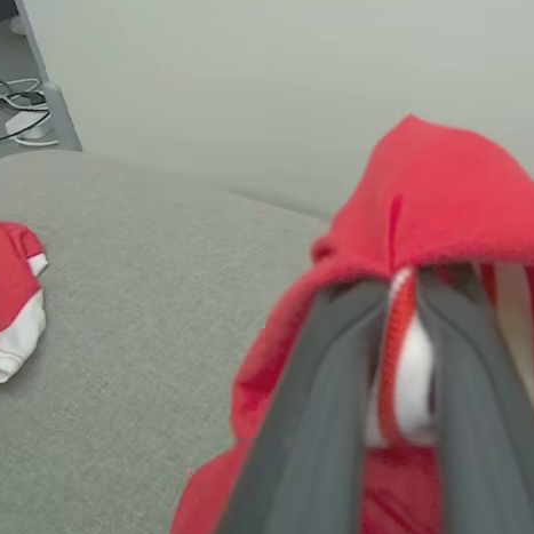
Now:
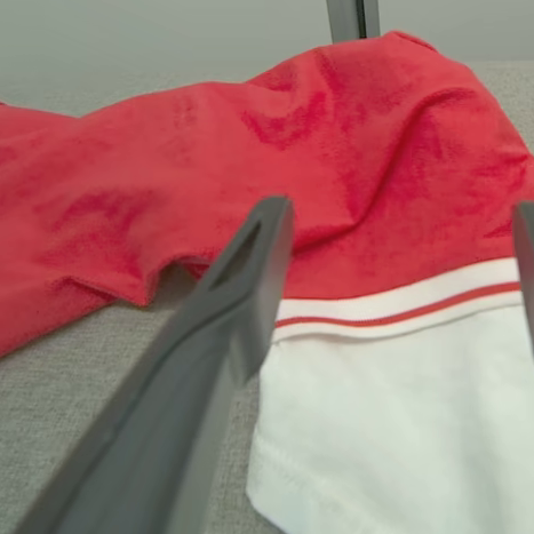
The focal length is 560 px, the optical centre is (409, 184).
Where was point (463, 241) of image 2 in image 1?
out of view
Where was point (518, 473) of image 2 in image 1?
out of view
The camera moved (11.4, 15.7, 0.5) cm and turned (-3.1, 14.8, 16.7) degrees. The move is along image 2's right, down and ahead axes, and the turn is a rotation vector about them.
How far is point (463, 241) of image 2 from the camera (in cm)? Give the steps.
Match in image 1: out of view, so can't triangulate
Estimated depth ≈ 20.5 cm
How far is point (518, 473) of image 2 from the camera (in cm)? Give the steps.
Match in image 1: out of view, so can't triangulate
Estimated depth ≈ 16.6 cm
